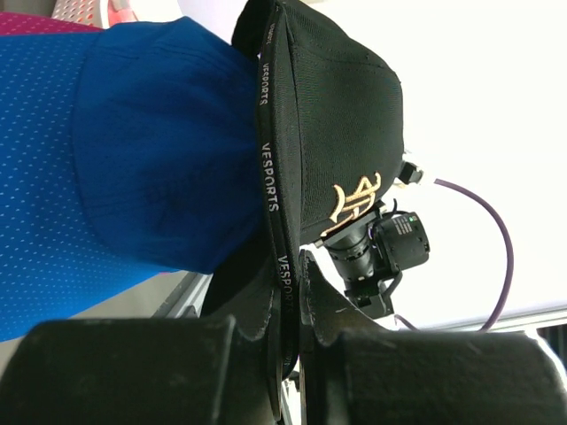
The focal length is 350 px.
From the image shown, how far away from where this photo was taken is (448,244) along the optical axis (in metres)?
0.832

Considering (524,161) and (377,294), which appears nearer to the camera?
(377,294)

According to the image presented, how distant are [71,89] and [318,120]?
133mm

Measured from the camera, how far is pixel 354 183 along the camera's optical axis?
0.617 ft

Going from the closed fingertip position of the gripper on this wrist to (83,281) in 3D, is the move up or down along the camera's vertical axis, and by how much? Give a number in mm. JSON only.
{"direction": "down", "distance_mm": 22}

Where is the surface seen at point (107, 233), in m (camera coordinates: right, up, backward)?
(-0.103, -0.012, -0.196)

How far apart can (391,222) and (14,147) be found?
37.5 cm

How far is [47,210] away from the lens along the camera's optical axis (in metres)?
0.179

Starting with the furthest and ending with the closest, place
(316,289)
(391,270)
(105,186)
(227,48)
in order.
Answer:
(391,270)
(227,48)
(105,186)
(316,289)

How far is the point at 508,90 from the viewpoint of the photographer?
2.460ft

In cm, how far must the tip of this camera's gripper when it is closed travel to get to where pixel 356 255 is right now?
28.6

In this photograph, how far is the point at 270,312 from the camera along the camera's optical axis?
0.082 metres

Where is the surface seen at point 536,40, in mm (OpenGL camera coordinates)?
(527, 367, -726)

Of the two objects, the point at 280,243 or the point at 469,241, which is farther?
the point at 469,241

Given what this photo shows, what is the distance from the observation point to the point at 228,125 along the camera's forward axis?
0.209 m

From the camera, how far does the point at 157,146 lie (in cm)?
19.2

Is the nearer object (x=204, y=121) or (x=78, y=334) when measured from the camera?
(x=78, y=334)

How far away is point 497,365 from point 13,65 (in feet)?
0.749

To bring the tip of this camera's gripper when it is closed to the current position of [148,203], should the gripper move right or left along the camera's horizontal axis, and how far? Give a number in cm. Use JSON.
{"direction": "left", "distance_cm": 7.9}

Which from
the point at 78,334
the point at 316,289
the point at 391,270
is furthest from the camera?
the point at 391,270

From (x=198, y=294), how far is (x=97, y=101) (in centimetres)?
58.4

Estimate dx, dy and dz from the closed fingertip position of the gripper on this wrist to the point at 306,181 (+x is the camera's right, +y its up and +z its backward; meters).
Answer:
(0.007, 0.034, -0.008)

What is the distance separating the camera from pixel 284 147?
11.6 cm

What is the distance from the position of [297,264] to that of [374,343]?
7.3 cm

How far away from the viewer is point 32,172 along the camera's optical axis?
171 mm

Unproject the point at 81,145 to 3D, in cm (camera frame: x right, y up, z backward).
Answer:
(-10.8, 3.5, -17.9)

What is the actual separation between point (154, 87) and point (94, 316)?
30.4cm
